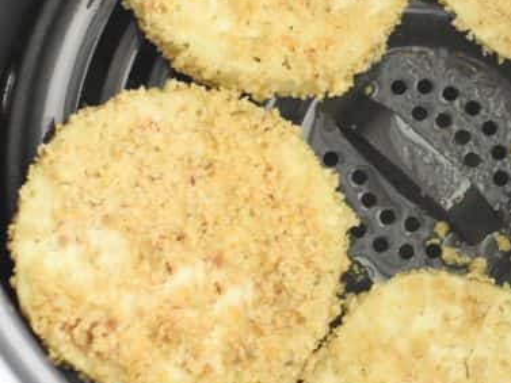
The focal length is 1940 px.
is the round breaded patty at pixel (x=182, y=249) over 40 mm wide
True or false? Answer: True.
